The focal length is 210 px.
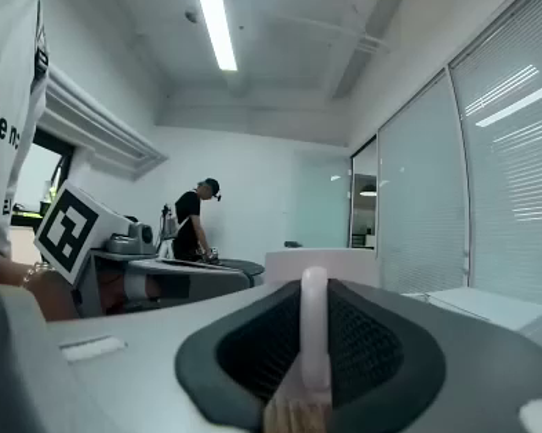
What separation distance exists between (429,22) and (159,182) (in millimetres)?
3675

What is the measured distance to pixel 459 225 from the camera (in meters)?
0.855

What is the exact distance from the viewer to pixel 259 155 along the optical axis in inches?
115.20

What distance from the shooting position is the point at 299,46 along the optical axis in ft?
6.904

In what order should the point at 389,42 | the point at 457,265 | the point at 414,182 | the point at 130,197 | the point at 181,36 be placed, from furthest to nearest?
the point at 130,197 > the point at 181,36 > the point at 389,42 > the point at 414,182 > the point at 457,265

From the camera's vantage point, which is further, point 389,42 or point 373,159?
point 373,159

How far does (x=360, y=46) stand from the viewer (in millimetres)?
1727

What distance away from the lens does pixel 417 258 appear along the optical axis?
4.069 ft

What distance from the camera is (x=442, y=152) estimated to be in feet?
3.224

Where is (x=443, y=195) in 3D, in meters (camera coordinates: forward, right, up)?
(0.991, 1.040, 0.097)

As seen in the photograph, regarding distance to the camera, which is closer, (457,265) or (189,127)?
(457,265)

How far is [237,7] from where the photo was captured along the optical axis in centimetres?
162.2

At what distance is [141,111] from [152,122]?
28.4cm

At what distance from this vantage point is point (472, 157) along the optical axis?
747mm

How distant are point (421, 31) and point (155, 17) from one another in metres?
2.883

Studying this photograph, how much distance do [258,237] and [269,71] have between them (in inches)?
95.37

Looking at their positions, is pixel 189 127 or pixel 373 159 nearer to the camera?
pixel 373 159

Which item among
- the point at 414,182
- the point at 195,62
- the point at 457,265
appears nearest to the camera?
the point at 457,265

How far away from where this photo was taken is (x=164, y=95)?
3.050m

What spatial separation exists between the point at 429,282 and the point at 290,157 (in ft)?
7.699

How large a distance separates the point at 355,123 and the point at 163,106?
3.089 m

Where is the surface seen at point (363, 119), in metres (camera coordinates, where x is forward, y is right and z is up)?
(2.303, 1.164, 1.250)

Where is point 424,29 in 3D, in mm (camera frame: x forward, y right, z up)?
(945, 1153, 1478)
